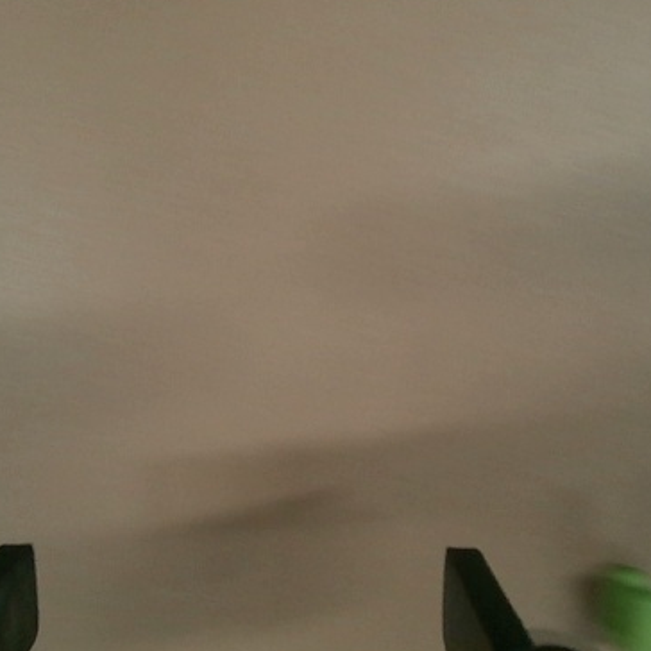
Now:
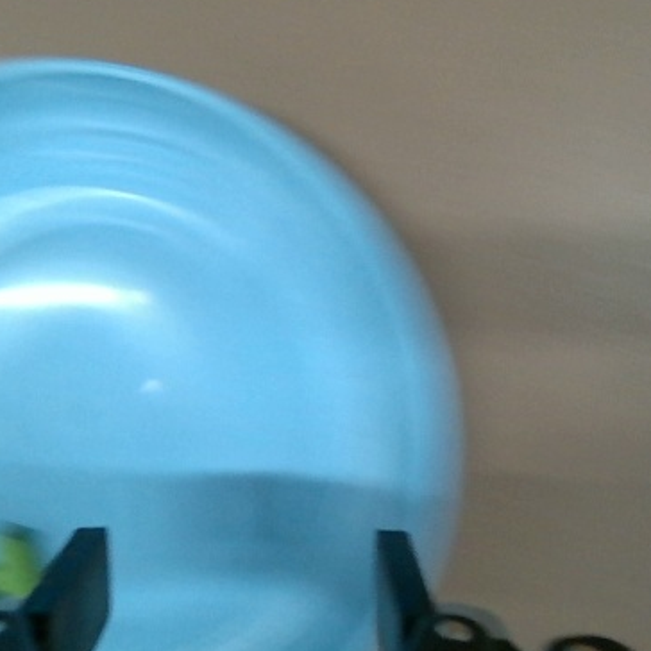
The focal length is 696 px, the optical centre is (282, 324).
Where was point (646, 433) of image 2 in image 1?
[28, 179]
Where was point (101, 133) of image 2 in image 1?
out of view
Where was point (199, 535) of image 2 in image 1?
out of view
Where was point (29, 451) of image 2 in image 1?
out of view
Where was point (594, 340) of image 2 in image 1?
out of view
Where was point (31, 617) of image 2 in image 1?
on the gripper
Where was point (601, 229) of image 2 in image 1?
out of view
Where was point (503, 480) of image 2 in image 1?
out of view
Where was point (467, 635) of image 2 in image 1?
on the gripper
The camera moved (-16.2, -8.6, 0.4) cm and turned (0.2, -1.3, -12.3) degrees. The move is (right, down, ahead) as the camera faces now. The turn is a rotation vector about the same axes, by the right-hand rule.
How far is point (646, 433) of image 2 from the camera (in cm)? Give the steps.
Same point in image 1: (28, 179)
Lens distortion: small
With the camera's turn undone = (28, 179) rotated by (-0.2, 1.3, 12.3) degrees = (82, 134)
Parallax in x = 82 - 646 = -564 px
Pixels from centre = 82 - 282 = -200 px
Depth = (focal length * move right - pixels from centre * move ahead) / parallax = (696 * (-16.2) - (-200) * 0.4) / (-564) = (-11275.2 - (-80)) / (-564) = -11195.2 / (-564) = 19.8 cm
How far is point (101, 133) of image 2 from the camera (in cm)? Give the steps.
Same point in image 1: out of view, so can't triangulate
Depth: about 18.2 cm
